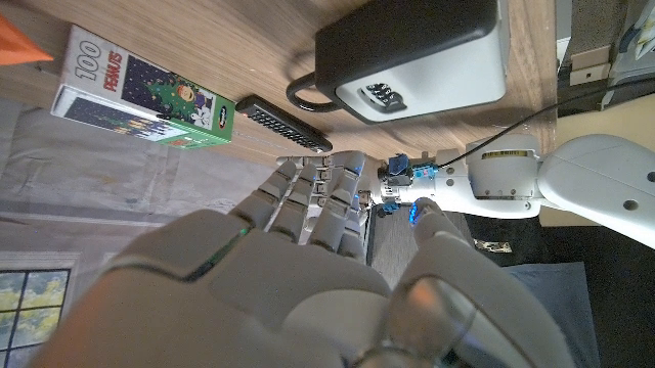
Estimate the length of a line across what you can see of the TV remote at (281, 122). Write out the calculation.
Actual size ~ 17.2 cm
Edges: (240, 99), (329, 150)
Apparent size = sqrt((329 - 240)**2 + (150 - 99)**2) = 103 px
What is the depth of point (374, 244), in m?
2.351
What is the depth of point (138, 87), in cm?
23.7
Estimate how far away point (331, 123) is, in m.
0.363
